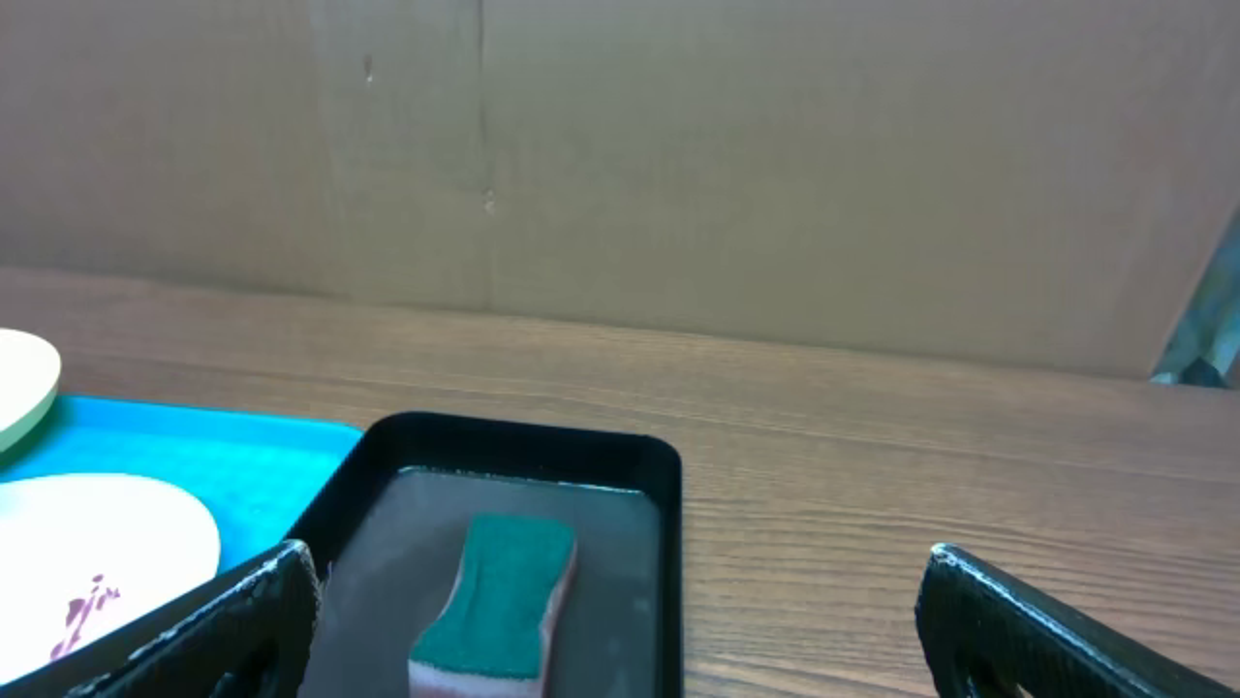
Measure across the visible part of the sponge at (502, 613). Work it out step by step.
Actual size ≈ 4.9 cm
Edges: (447, 600), (555, 626)
Apparent size = sqrt((555 - 447)^2 + (626 - 600)^2) = 111 px
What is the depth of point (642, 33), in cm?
50.8
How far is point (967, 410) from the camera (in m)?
0.52
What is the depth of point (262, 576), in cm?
8.2
